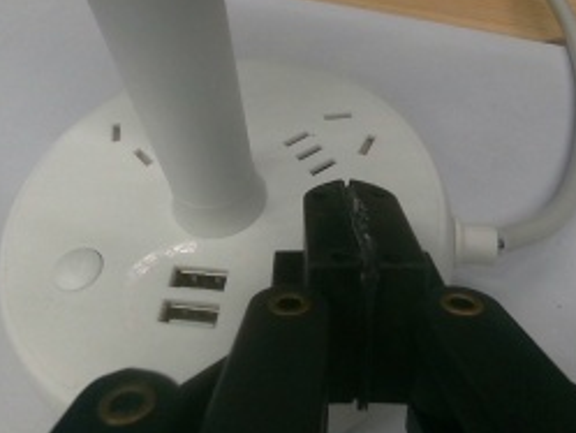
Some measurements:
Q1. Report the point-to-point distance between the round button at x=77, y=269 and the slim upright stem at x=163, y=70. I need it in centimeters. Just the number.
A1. 6.0

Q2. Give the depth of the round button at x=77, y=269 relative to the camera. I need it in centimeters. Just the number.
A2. 12.2

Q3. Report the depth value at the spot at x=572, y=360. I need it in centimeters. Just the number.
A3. 13.0

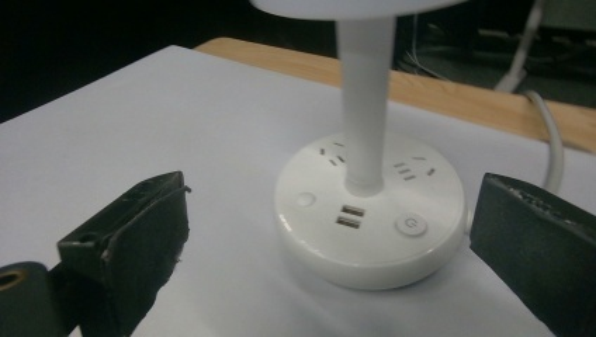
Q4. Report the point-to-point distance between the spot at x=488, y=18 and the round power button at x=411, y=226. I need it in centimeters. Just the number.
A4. 206.2

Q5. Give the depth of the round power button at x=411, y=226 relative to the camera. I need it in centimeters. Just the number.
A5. 16.2

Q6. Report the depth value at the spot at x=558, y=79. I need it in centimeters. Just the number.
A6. 138.6

